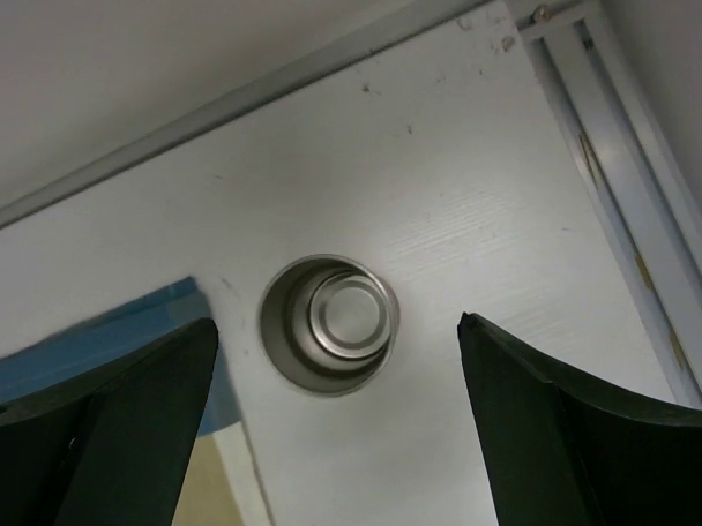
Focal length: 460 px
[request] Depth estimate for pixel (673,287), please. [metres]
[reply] 0.297
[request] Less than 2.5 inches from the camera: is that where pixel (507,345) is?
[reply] nope
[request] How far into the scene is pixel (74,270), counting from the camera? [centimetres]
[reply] 37.0
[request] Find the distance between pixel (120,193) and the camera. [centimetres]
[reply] 36.7
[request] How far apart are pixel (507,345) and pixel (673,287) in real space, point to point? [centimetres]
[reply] 25.7
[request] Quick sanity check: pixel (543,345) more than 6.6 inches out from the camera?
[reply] yep
